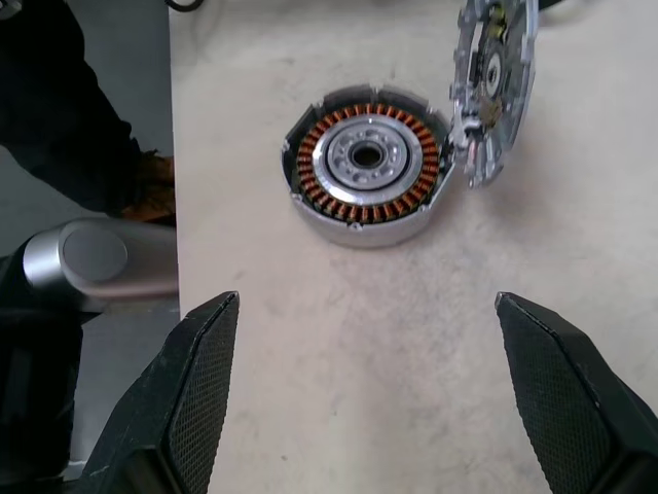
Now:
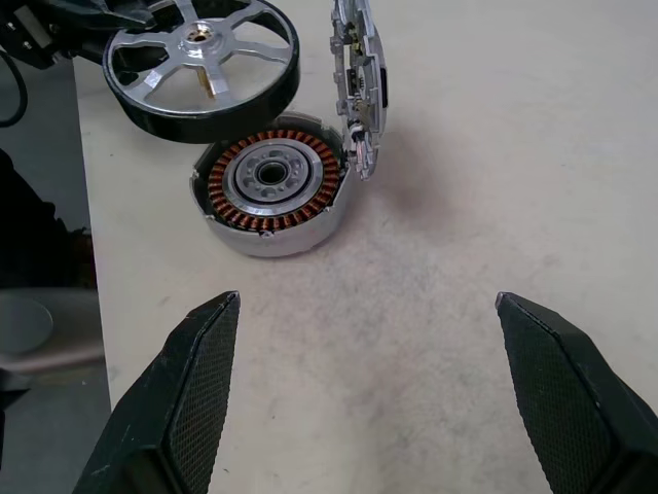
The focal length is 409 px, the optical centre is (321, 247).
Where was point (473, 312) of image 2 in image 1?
hidden
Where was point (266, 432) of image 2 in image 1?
[327, 428]
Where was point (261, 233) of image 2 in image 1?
[349, 223]
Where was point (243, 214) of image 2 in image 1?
[330, 198]
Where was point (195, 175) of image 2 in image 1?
[286, 146]
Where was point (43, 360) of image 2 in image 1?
[117, 289]
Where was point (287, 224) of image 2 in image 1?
[376, 217]
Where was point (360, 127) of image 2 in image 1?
[477, 122]
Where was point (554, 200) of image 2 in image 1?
out of view
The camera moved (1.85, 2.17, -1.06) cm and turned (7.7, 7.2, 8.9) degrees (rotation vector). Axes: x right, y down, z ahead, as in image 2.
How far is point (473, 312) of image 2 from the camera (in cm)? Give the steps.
Same point in image 1: hidden, so can't triangulate
Estimated depth: about 19.7 cm
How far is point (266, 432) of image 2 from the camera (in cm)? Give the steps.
Same point in image 1: (327, 428)
Lens distortion: small
With the camera's turn undone = (327, 428) rotated by (-7.7, -7.2, -8.9) degrees = (309, 499)
Shift in y = 499 - 432 = 67 px
Pixels from centre = 499 - 247 = 252 px
Depth = (focal length * move down - pixels from centre * move ahead) / shift = (409 * 2.17 - 252 * (-1.06)) / 67 = (887.53 - (-267.12)) / 67 = 1154.65 / 67 = 17.2 cm
